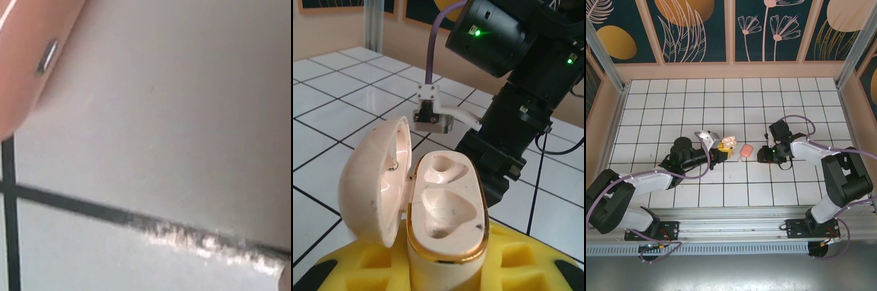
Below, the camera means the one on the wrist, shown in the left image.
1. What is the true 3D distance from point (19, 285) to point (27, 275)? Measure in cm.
Measured point to point, point (19, 285) and point (27, 275) are 0.5 cm apart.
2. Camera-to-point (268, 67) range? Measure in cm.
The distance between the lens and point (268, 67) is 9.9 cm.
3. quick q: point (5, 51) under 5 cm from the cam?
no
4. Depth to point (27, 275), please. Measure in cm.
From the look of it, point (27, 275) is 14.6 cm from the camera.
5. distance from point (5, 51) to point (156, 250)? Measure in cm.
Going straight from point (5, 51) to point (156, 250) covers 5.1 cm.
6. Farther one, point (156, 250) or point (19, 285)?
Looking at point (156, 250) and point (19, 285), the one further back is point (19, 285).
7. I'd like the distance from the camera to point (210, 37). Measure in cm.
The camera's distance to point (210, 37) comes out to 10.4 cm.
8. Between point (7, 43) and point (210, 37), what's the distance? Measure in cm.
In the real scene, point (7, 43) and point (210, 37) are separated by 3.6 cm, point to point.
